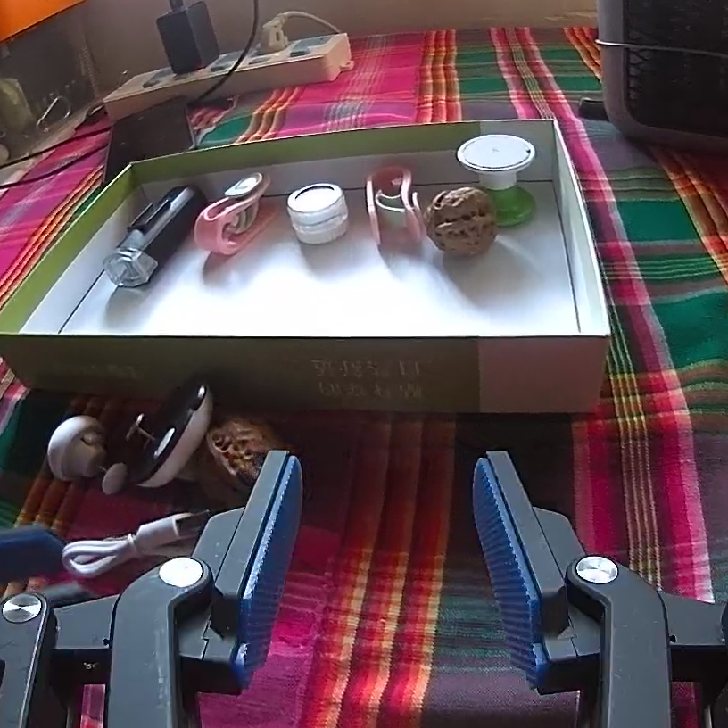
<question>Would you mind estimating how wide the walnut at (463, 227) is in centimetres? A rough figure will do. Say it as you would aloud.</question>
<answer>Three centimetres.</answer>
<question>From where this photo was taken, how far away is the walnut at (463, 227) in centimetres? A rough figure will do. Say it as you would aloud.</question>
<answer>Twenty-one centimetres.</answer>
